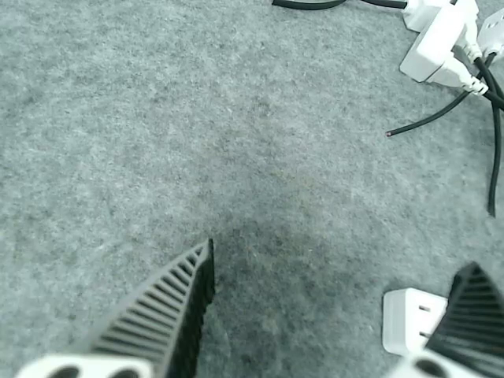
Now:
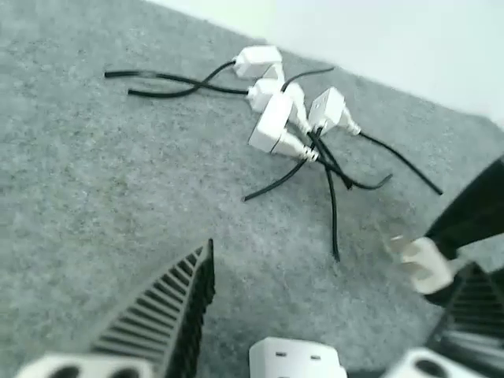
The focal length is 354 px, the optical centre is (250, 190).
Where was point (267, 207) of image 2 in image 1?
[415, 145]
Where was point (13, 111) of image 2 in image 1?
[165, 19]
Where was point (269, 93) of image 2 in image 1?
[436, 5]
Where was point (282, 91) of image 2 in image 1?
[452, 4]
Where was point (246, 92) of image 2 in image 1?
[402, 5]
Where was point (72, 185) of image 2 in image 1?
[218, 101]
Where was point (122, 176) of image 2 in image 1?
[265, 95]
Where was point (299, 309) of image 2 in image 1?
[441, 264]
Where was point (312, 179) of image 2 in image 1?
[471, 118]
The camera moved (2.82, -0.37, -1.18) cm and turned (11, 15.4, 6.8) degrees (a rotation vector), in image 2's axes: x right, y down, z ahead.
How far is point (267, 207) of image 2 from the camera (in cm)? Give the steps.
In image 1: (415, 145)
Lens distortion: small
Without the rotation = (415, 145) rotated by (-11, -15.4, -6.8) degrees = (307, 202)
Shift in x = 307 − 267 = 40 px
Pixels from centre = 307 − 250 = 57 px
Depth = (focal length × move right − pixels from centre × move ahead) ÷ shift = (354 × 2.82 − 57 × (-1.18)) ÷ 40 = (998.28 − (-67.26)) ÷ 40 = 1065.54 ÷ 40 = 26.6 cm
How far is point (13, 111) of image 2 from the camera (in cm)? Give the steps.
In image 1: (165, 19)
Lens distortion: small
Without the rotation = (165, 19) rotated by (-11, -15.4, -6.8) degrees = (48, 100)
Shift in x = 48 − 13 = 35 px
Pixels from centre = 48 − 250 = -202 px
Depth = (focal length × move right − pixels from centre × move ahead) ÷ shift = (354 × 2.82 − (-202) × (-1.18)) ÷ 35 = (998.28 − 238.36) ÷ 35 = 759.92 ÷ 35 = 21.7 cm
